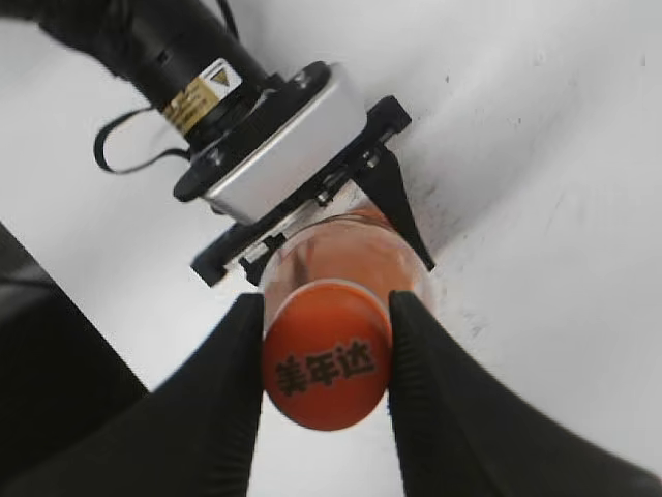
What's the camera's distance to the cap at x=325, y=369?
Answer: about 99 mm
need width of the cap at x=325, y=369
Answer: about 25 mm
